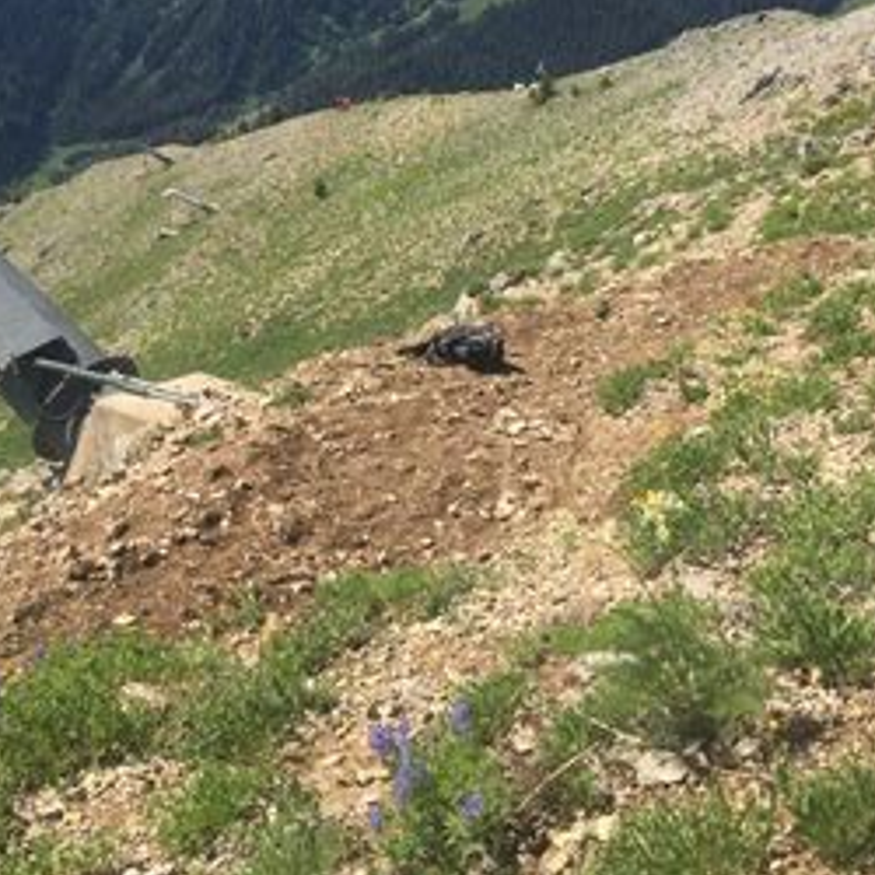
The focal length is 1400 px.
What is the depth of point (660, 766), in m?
7.801
